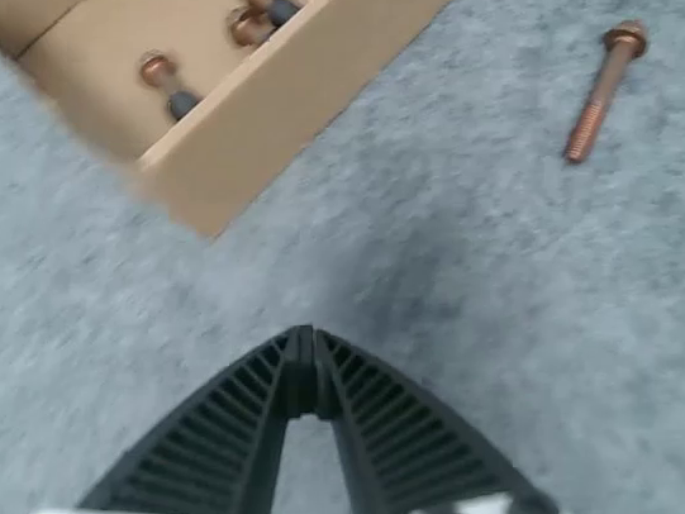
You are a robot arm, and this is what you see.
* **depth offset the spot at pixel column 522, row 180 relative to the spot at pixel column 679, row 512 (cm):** 5.5
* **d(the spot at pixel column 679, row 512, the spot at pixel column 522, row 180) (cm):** 14.1
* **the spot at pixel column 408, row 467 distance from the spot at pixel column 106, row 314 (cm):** 20.8
